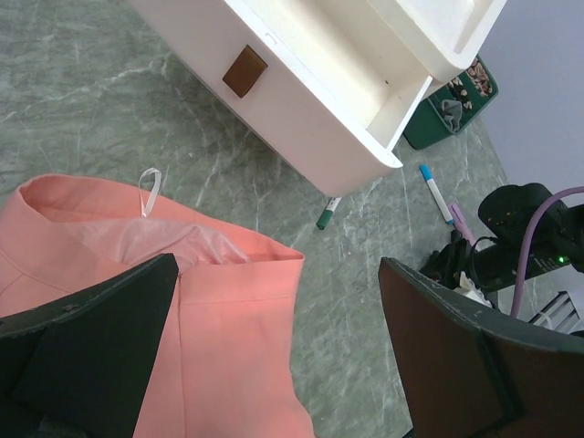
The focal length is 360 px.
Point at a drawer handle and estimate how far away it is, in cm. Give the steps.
Position in the image: (248, 67)
Edge pixels: (233, 63), (255, 80)
Size in the image = sqrt((255 - 233)**2 + (80 - 63)**2) = 28 px
Physical size ~ 2.0 cm
Distance = focal length * physical size / size in the image = 360 * 2.0 / 28 = 25.7 cm
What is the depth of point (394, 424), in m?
0.473
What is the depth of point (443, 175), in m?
0.719
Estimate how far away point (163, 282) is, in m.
0.136
